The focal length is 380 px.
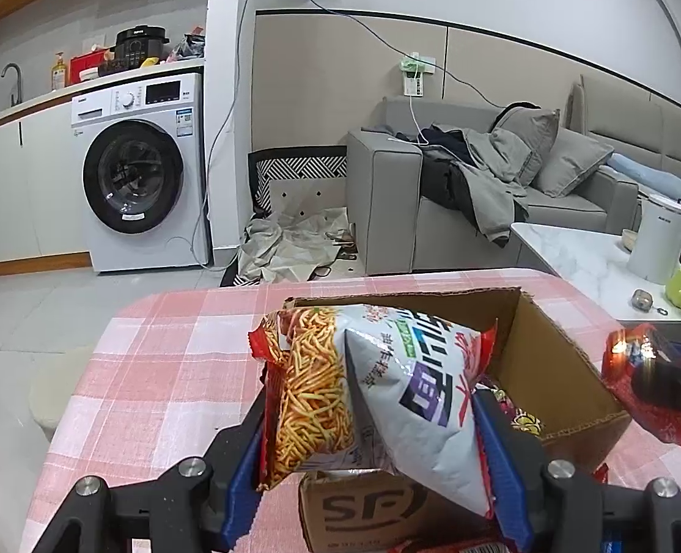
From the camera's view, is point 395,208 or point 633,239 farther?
point 395,208

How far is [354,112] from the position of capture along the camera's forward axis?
212.3 centimetres

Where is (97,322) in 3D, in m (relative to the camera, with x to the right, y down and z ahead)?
(-1.193, 0.204, 1.550)

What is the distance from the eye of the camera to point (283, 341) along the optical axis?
10.4 centimetres

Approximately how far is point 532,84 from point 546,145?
22.75 inches

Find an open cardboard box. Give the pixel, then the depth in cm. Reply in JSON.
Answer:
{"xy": [559, 366], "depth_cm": 28.3}

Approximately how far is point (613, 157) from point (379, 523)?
2.794m

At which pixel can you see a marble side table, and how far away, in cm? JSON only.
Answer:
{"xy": [584, 262], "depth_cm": 107.4}

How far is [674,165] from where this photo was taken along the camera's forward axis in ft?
7.336

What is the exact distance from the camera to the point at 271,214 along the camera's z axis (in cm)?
235.5

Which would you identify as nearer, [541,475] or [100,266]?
[541,475]

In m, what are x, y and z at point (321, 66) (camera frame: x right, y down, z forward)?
(-0.136, -1.241, 1.980)

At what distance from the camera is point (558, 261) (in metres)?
1.065

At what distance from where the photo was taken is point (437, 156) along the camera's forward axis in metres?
1.726

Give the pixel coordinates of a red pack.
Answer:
(650, 413)

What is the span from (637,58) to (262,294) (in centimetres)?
333.3

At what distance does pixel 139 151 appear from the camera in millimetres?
1676

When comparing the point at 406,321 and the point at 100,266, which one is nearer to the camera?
the point at 406,321

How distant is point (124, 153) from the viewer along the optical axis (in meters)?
1.659

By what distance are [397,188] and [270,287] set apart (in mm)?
1151
